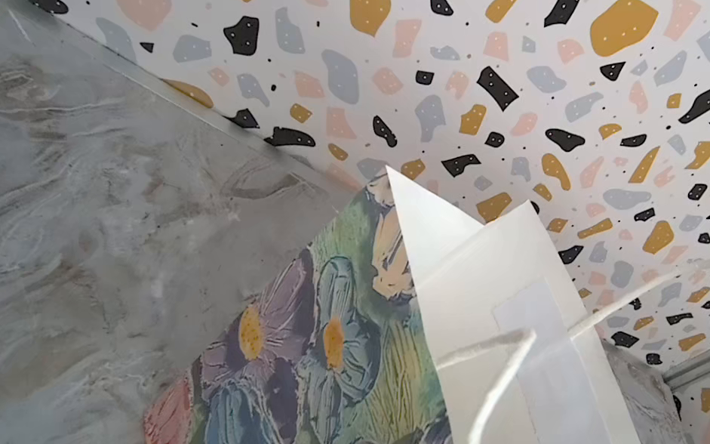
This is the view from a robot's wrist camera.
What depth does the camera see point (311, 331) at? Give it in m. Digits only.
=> 0.227
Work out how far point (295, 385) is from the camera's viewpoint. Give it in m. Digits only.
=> 0.229
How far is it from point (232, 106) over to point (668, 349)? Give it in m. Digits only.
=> 0.776
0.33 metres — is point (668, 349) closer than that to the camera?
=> no
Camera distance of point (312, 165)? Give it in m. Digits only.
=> 0.600
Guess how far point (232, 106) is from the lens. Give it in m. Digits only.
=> 0.558
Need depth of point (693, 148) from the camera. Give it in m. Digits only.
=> 0.535
